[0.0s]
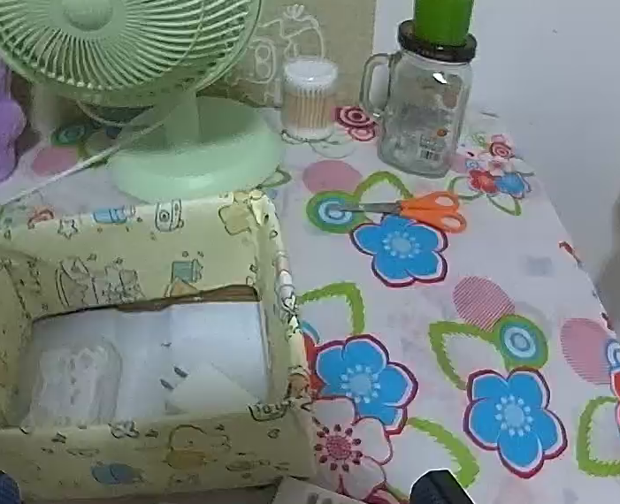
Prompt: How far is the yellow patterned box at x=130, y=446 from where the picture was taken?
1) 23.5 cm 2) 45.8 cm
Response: 1

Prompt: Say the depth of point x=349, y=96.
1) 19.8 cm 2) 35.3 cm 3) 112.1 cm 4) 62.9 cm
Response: 4

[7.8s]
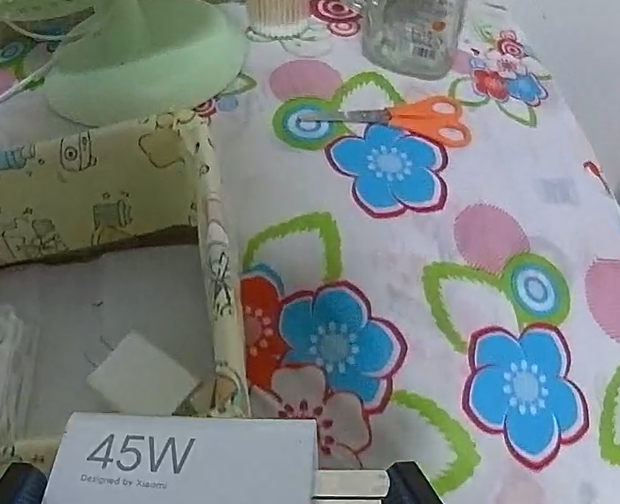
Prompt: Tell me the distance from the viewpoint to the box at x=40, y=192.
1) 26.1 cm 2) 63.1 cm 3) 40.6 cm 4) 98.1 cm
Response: 1

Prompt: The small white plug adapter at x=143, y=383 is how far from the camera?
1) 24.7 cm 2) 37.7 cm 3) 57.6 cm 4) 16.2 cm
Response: 1

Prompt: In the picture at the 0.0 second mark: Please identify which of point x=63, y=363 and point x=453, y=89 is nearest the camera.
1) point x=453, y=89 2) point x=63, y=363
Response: 2

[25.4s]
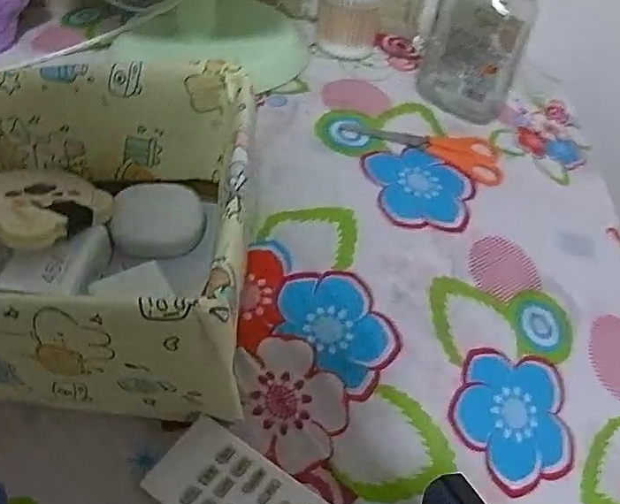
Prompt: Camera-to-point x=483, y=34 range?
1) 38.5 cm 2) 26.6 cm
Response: 1

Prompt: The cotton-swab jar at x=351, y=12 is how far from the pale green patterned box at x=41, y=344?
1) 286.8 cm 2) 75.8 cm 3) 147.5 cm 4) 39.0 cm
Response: 4

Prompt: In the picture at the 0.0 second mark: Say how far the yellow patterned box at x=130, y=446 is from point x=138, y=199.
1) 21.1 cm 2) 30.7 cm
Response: 2

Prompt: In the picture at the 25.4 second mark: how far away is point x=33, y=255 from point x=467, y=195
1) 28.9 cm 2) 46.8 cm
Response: 1

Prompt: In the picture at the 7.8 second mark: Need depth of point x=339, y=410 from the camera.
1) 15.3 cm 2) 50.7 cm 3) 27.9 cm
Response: 3

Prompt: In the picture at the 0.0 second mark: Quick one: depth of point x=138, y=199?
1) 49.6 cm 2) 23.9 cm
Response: 1

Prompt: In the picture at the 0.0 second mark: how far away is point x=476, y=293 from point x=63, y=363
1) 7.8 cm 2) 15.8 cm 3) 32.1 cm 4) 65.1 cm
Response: 3

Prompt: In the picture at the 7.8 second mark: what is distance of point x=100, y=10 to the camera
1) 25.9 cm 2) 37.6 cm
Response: 2

